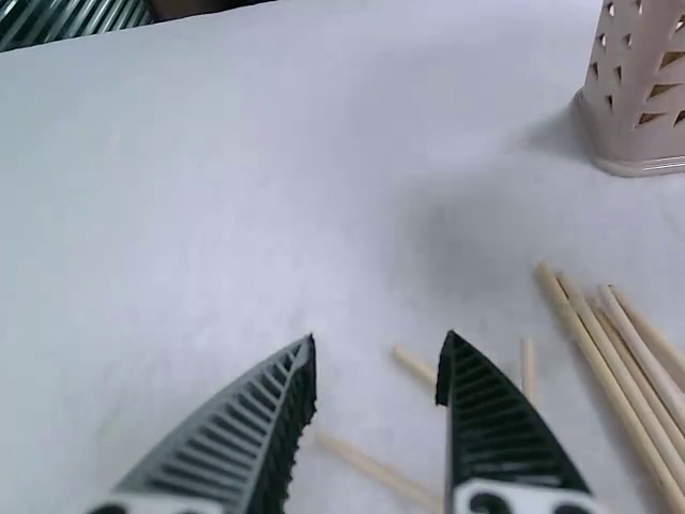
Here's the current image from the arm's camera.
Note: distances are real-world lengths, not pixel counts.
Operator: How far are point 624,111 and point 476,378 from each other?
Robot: ~0.151 metres
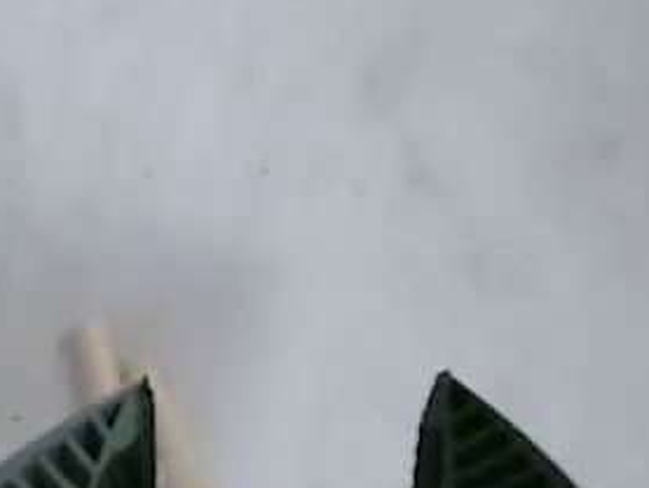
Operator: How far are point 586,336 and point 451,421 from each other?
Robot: ~0.041 metres
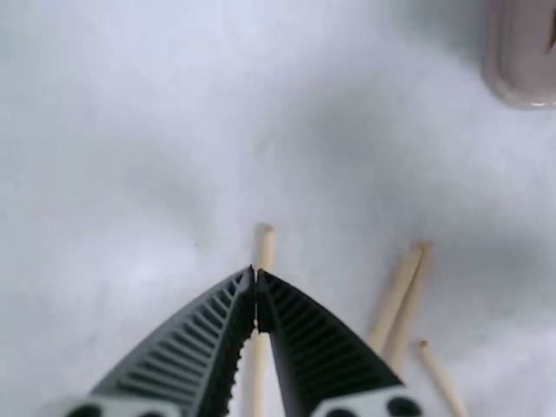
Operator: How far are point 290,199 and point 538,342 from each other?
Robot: ~0.120 metres
